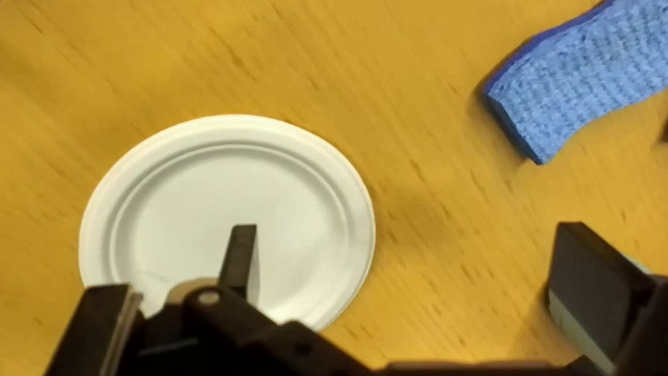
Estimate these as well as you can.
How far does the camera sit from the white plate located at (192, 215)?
Seen from the camera, the white plate located at (192, 215) lies at a depth of 12.4 inches.
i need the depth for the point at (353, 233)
From the viewpoint of this photo, the point at (353, 233) is 13.1 inches away.
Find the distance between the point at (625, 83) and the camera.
Relative to the camera, the point at (625, 83) sits at a depth of 11.9 inches.
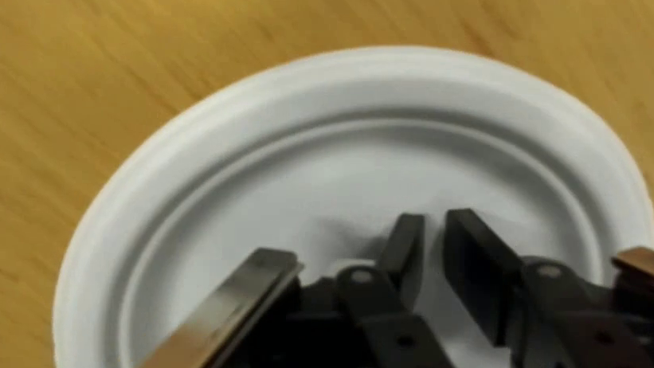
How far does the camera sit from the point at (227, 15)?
Seen from the camera, the point at (227, 15) lies at a depth of 5.4 inches.
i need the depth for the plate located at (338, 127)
From the viewpoint of this photo, the plate located at (338, 127) is 5.6 inches away.
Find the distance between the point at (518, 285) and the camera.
Relative to the camera, the point at (518, 285) sits at a depth of 4.8 inches.
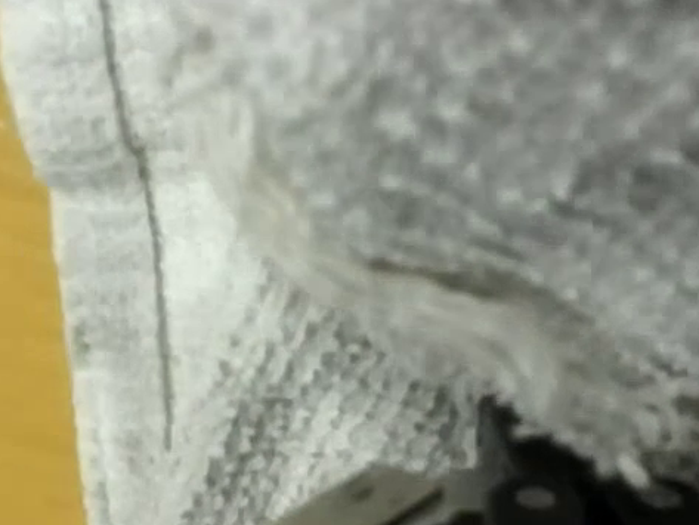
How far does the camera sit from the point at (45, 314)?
Seen from the camera, the point at (45, 314) lies at a depth of 6.6 inches.
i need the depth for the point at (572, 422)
From the viewpoint of this photo, the point at (572, 422) is 5.1 inches away.
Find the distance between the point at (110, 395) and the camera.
Relative to the camera, the point at (110, 395) sits at a depth of 6.4 inches.
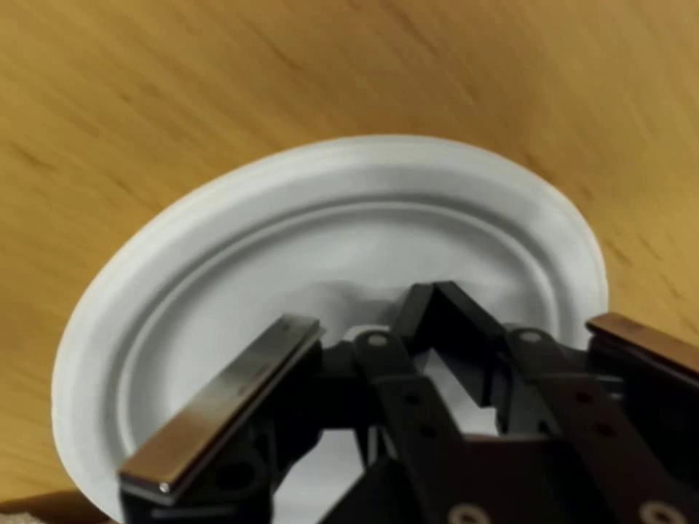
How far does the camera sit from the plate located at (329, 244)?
Seen from the camera, the plate located at (329, 244) lies at a depth of 5.8 inches.
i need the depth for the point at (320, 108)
From the viewpoint of this photo, the point at (320, 108) is 5.2 inches away.
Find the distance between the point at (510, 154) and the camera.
Relative to the camera, the point at (510, 154) sits at a depth of 5.9 inches.
